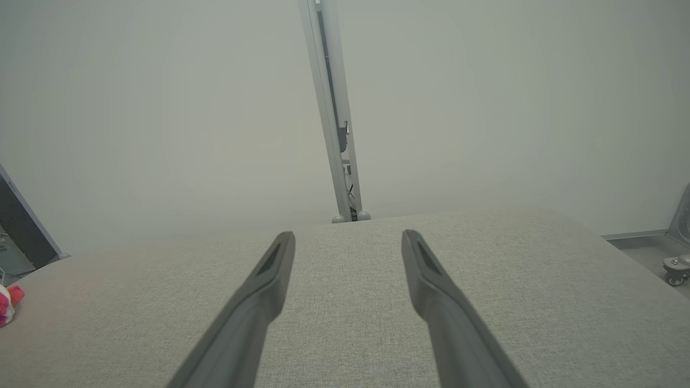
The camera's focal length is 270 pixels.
| camera range to pixel [401, 363] | 0.23 meters |
| pixel [530, 301] depth estimate | 0.27 meters |
| pixel [227, 340] to pixel [307, 265] straight line | 0.31 meters |
| pixel [318, 282] depth value | 0.34 meters |
| measured depth of pixel [483, 123] | 0.66 meters |
